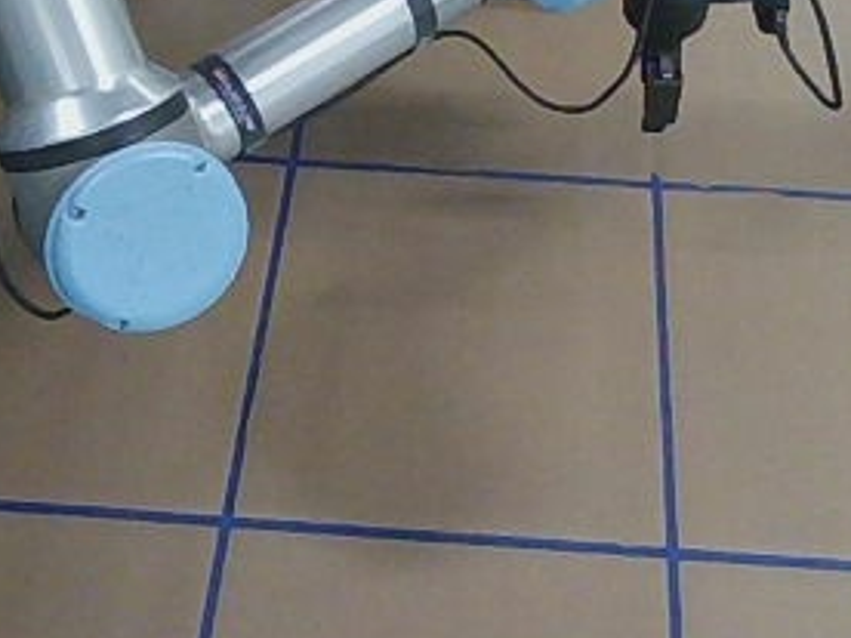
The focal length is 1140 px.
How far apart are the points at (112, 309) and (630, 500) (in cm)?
56.5
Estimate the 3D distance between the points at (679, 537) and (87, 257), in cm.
62.1
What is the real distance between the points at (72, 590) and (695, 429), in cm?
57.8
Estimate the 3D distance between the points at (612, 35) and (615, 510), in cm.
58.3
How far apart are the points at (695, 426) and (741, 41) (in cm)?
50.7
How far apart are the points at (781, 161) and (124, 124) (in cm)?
83.3
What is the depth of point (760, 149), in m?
1.27
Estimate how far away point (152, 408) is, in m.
1.09
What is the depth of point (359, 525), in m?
1.02
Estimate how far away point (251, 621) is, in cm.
97.3
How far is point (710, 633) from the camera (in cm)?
96.8
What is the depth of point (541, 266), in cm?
118.0
